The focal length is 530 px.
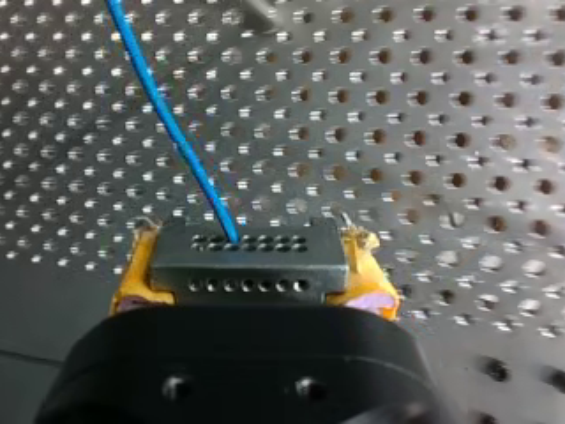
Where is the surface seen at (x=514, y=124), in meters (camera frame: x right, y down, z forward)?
(0.116, -0.043, 0.275)

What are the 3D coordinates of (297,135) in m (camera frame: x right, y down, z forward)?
(0.008, -0.042, 0.296)

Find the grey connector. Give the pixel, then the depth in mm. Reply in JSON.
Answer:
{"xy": [246, 269], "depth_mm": 112}

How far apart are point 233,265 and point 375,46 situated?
7.92 inches

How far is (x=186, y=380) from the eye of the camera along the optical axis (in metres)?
0.07

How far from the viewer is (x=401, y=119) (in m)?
0.28

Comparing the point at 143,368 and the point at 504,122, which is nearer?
the point at 143,368

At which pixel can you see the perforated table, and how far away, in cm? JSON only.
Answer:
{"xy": [447, 133], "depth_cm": 27.9}

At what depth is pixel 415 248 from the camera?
296 mm

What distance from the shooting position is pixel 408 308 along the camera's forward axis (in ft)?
0.98

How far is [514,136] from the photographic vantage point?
27.6cm

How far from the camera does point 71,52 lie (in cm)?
32.3

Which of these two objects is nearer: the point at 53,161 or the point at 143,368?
the point at 143,368

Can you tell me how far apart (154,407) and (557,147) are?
0.26 m

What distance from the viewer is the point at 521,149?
276mm

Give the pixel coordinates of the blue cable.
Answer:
(175,133)

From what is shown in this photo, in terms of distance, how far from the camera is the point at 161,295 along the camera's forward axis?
0.11 metres

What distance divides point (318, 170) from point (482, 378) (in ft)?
0.47

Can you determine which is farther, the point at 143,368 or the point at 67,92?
the point at 67,92
